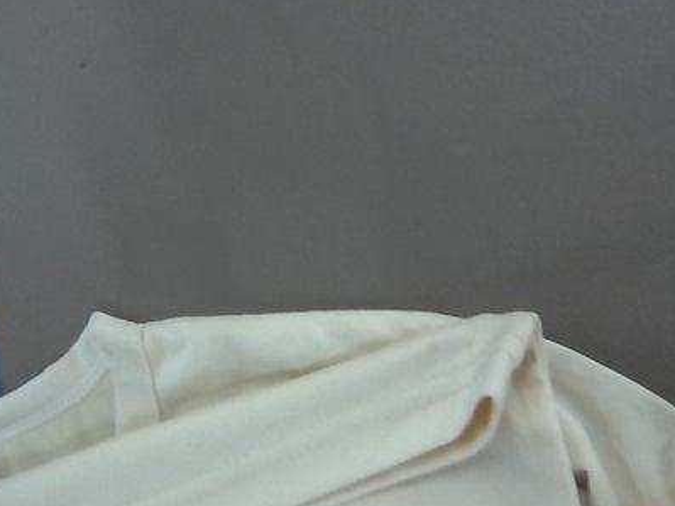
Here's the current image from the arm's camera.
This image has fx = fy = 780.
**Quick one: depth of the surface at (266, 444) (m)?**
0.256 m

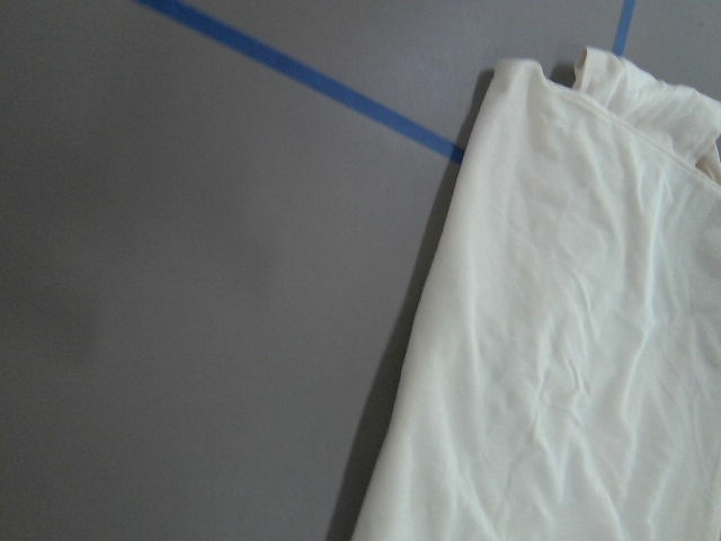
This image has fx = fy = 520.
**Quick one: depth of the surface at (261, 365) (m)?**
0.245 m

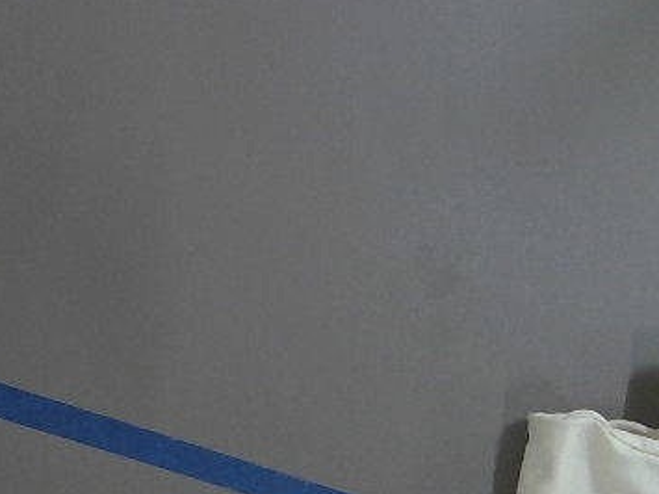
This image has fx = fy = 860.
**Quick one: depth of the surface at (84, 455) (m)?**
0.250 m

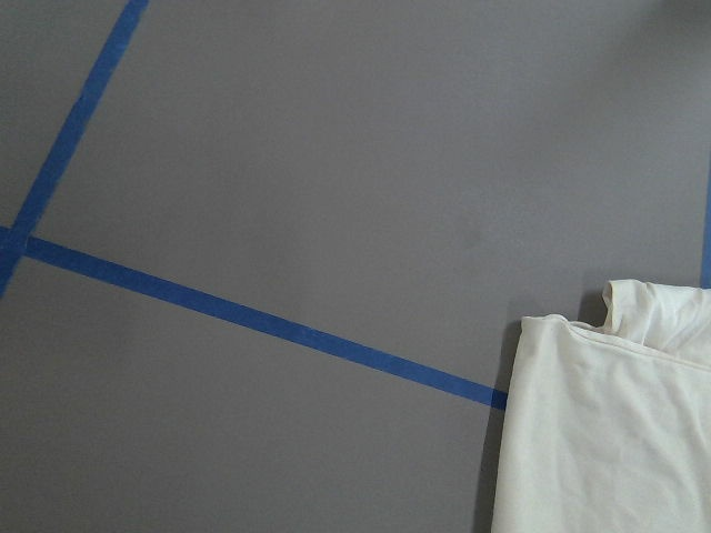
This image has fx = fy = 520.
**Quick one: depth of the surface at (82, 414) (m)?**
0.232 m

